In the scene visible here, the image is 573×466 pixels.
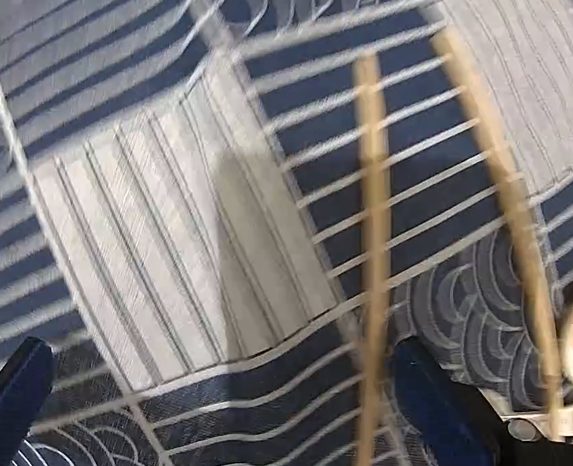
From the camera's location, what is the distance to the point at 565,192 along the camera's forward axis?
0.129 metres

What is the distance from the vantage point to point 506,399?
0.129m

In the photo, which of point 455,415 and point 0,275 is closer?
point 455,415

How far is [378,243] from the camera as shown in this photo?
122 mm

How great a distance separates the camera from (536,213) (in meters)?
0.128

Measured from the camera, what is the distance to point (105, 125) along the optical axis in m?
0.112

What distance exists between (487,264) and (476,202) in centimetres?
2.0

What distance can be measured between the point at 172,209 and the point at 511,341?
0.398ft

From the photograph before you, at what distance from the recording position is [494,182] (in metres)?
0.125

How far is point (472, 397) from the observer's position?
0.085 m

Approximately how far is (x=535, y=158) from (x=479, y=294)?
0.167 ft

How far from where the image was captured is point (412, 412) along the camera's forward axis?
0.339ft

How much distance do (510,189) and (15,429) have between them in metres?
0.159

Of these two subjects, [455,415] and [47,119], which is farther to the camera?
[47,119]

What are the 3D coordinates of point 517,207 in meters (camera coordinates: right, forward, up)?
(0.079, 0.126, 0.008)

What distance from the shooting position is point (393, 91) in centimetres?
12.1

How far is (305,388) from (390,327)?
31mm

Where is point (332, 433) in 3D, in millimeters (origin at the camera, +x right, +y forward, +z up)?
(16, 123, -63)

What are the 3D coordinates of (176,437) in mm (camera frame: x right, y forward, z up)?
(-32, 117, -65)

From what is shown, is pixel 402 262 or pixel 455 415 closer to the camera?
pixel 455 415

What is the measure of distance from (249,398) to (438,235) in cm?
7.5
